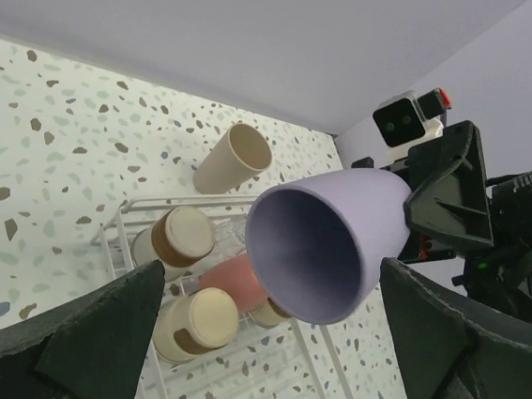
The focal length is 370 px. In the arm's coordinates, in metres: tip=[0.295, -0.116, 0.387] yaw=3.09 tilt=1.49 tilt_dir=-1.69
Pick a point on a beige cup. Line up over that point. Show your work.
Beige cup: at (219, 167)
Where the gripper would land: (45, 385)
Offset right in the picture ~ 0.119 m
Offset up in the picture ~ 0.315 m
Picture right, in the arm's axes = (cos(yaw), sin(yaw)) = (cos(3.09), sin(3.09)) = (-0.999, 0.052)
Picture up, in the arm's axes = (-sin(yaw), cos(yaw)) = (-0.052, -0.999)
Move = offset right * picture right + offset up * picture up = 0.119 * (-0.999, 0.052) + 0.315 * (-0.052, -0.999) = (-0.135, -0.308) m
Target = tip + move = (0.295, -0.116) + (-0.135, -0.308) = (0.160, -0.424) m
Distance to move = sqrt((-0.135)**2 + (-0.308)**2) = 0.336 m
Lined up to begin with (within 0.02 m)? 0.336 >= 0.02, so no
